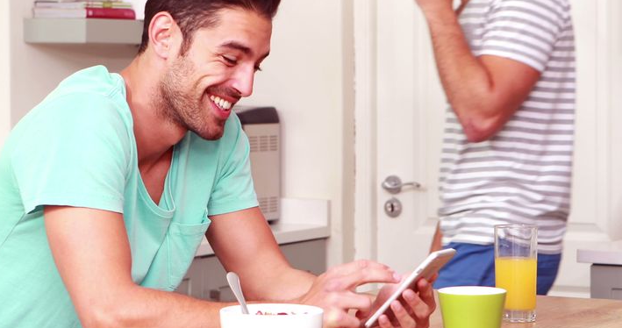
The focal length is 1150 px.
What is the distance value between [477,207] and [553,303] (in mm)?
301

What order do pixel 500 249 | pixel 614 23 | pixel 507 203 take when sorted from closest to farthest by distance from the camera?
1. pixel 500 249
2. pixel 507 203
3. pixel 614 23

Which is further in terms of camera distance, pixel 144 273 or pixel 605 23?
pixel 605 23

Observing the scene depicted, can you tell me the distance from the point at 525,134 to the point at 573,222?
4.31 ft

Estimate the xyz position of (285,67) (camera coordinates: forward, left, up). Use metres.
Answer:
(3.58, 0.08, 0.30)

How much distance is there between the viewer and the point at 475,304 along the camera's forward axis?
1319 millimetres

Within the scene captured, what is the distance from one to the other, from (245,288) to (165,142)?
0.29 m

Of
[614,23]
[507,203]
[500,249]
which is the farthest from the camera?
[614,23]

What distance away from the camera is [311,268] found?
3.46 metres

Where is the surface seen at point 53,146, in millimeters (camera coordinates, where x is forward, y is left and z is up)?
(1473, 331, 22)

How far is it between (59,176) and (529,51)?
93 centimetres

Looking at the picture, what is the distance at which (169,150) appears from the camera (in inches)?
69.1

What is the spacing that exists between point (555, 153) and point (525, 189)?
98 millimetres

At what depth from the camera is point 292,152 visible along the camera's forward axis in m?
3.59

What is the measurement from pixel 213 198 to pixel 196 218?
3.1 inches

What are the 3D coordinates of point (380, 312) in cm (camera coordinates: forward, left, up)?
(143, -9, -18)

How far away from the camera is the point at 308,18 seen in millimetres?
3526

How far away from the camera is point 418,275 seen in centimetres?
147

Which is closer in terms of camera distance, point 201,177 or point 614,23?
point 201,177

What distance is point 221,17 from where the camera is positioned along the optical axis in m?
1.65

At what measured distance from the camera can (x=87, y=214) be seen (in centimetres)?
145

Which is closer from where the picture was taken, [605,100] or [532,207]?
[532,207]

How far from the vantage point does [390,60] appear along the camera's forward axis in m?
3.52
